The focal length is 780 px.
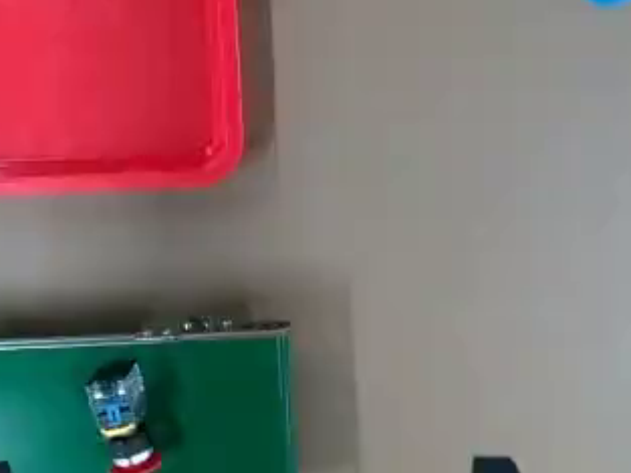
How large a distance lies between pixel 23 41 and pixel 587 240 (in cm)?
47.3

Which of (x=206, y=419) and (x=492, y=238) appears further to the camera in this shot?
(x=492, y=238)

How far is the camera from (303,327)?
2.102 feet

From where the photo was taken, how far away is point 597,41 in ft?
1.96

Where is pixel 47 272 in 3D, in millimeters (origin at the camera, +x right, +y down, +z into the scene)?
(-219, 29, 634)

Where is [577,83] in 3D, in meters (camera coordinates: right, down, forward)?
(0.203, -0.119, 0.604)

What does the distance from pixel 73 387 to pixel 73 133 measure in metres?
0.20

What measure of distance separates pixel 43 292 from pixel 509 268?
14.88 inches

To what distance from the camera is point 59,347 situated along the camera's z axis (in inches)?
22.82

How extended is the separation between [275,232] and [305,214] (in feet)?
0.09

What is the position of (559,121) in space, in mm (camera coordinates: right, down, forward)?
(190, -90, 609)

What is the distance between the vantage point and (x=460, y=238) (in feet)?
2.06

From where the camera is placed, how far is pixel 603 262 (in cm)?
62.9

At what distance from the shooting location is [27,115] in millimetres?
608

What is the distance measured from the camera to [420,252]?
629mm

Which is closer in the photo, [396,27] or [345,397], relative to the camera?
[396,27]

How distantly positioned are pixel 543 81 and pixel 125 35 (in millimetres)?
326

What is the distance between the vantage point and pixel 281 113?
1.997ft

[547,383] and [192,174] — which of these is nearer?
[192,174]

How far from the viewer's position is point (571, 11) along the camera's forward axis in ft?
1.95

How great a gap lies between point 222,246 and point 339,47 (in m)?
0.18
